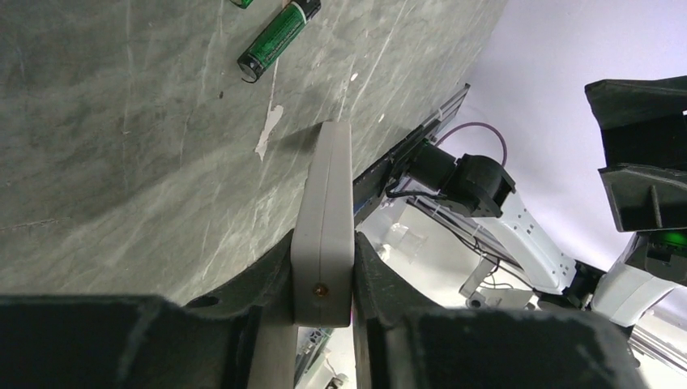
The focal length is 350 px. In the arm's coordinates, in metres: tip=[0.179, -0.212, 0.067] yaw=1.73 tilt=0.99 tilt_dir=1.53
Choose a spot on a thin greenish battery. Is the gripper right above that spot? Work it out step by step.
Thin greenish battery: pixel (278, 36)
Spot straight below the gripper: (222, 168)
Error right in the image: about 0.042 m
Error up in the image: about 0.051 m
Image right, in the arm's axes = (cos(yaw), sin(yaw)) = (cos(1.73), sin(1.73)) = (-0.159, 0.987)
Image up, in the arm's axes = (-sin(yaw), cos(yaw)) = (-0.987, -0.159)
Move = error right * image right + error up * image up = 0.042 * (-0.159, 0.987) + 0.051 * (-0.987, -0.159) = (-0.057, 0.033) m
New position = tip + move = (0.179, -0.212) + (-0.057, 0.033) = (0.122, -0.179) m
Length of the move = sqrt((-0.057)^2 + 0.033^2) = 0.066 m
Lined up (within 0.02 m)? 0.066 >= 0.02, so no
